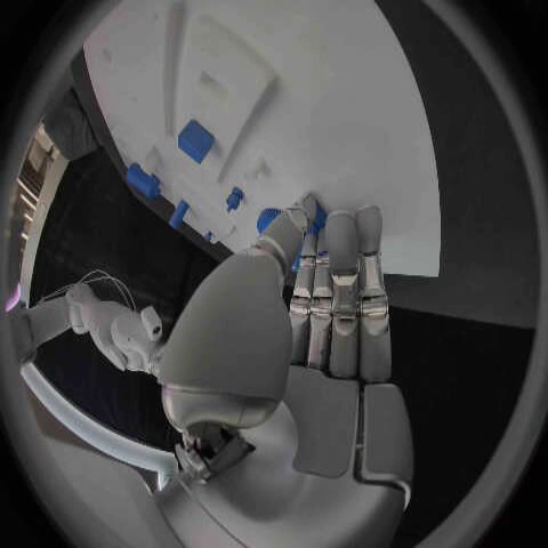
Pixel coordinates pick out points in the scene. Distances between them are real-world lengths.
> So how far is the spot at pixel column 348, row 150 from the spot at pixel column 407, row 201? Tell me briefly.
Roughly 0.045m.
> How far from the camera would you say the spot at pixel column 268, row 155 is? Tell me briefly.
Roughly 0.097m from the viewpoint.
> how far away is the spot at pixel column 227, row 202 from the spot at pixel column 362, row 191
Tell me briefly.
Close to 0.122m.
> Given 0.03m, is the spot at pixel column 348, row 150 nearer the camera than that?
Nope.
